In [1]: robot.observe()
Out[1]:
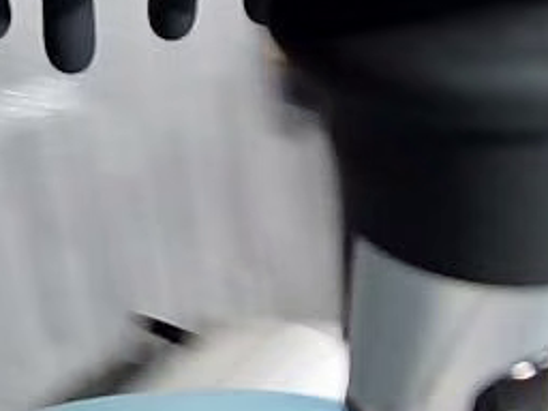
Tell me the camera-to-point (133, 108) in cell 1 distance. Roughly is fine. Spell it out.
Forty-two inches.
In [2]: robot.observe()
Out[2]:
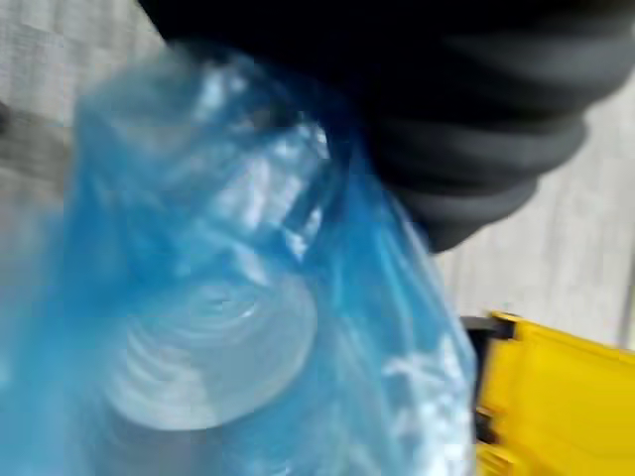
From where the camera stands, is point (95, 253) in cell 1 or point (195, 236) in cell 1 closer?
Point (95, 253) in cell 1.
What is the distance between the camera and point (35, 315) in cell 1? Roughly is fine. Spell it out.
Thirty-four inches.
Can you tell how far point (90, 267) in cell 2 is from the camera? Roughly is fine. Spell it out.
Four inches.
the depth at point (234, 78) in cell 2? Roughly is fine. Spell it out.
Three inches.
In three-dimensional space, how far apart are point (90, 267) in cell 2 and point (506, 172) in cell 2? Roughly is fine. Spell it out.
Five inches.
